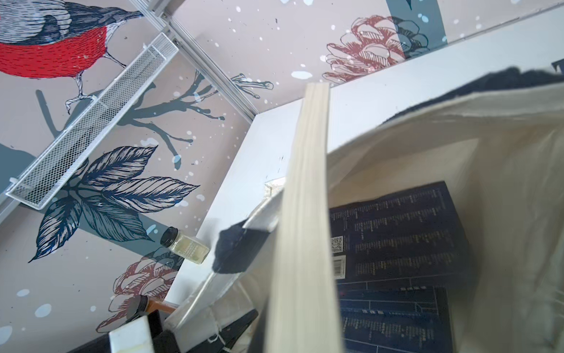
[request] Pick the farther one: the spot at (51, 62) or the spot at (203, 1). Answer in a sentence.
[reply] The spot at (203, 1) lies farther out.
[request] Pick the farther one: the spot at (477, 3) or the spot at (121, 151). Answer in a sentence.
[reply] The spot at (121, 151) lies farther out.
[request] Pick the farther one: the spot at (439, 210) or the spot at (152, 244). Answer in a sentence.
[reply] The spot at (152, 244) lies farther out.
[request] Tell me if the spot at (152, 130) is nearer to the camera than 50 cm. (Y/N)
[reply] N
